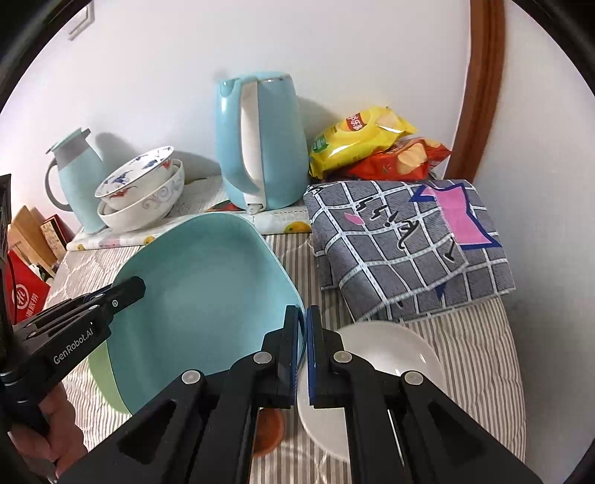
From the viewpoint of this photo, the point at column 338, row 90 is 0.338 m away.
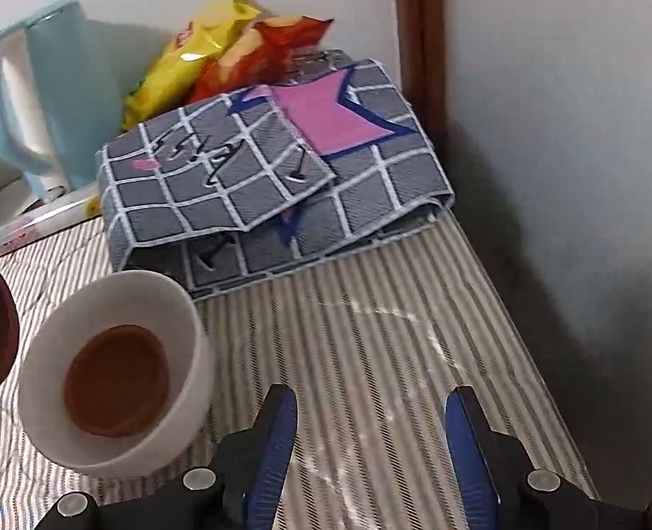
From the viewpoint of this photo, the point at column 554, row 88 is 0.308 m away.
